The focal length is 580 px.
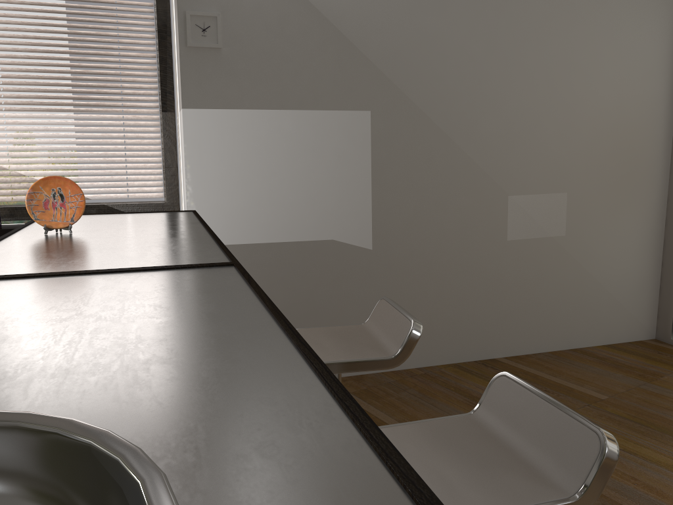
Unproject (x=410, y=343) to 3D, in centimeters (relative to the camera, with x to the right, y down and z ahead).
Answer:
(24, 29, 188)

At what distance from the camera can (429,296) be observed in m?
3.80

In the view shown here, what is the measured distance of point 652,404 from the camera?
10.7 feet

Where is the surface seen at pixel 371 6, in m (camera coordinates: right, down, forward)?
(0.20, -1.43, 3.39)

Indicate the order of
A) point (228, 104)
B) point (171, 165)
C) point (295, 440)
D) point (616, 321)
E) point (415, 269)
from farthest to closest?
point (616, 321)
point (415, 269)
point (171, 165)
point (228, 104)
point (295, 440)

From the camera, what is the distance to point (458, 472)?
3.92 feet

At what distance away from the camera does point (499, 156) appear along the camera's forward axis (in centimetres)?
380

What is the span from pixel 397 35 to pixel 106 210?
200 cm

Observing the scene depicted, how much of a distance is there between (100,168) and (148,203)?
13.1 inches

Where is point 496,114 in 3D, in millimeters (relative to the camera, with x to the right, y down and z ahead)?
(1028, -888, 3743)

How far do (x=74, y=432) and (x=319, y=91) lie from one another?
323 cm

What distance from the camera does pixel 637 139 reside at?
4106 millimetres

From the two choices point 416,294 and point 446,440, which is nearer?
point 446,440

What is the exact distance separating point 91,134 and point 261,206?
1.06 m

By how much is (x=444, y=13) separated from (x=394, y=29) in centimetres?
35

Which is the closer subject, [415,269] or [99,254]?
[99,254]

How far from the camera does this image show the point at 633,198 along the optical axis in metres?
4.17

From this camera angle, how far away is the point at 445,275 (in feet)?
12.5

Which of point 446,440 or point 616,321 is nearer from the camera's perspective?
point 446,440

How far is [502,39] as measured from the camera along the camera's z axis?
3.68 meters

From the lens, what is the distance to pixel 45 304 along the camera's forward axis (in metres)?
1.02

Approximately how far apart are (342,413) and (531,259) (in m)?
3.67

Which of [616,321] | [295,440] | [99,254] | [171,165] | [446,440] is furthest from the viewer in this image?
[616,321]
